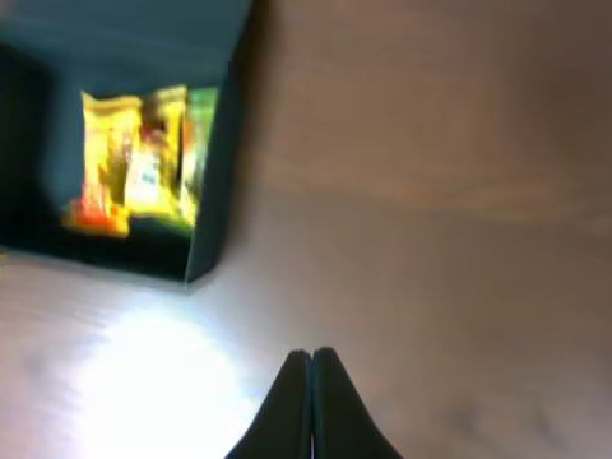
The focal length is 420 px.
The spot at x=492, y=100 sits sixteen inches from the camera.
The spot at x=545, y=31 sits sixteen inches from the camera.
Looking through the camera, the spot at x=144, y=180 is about fourteen inches away.
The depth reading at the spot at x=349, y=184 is sixteen inches.
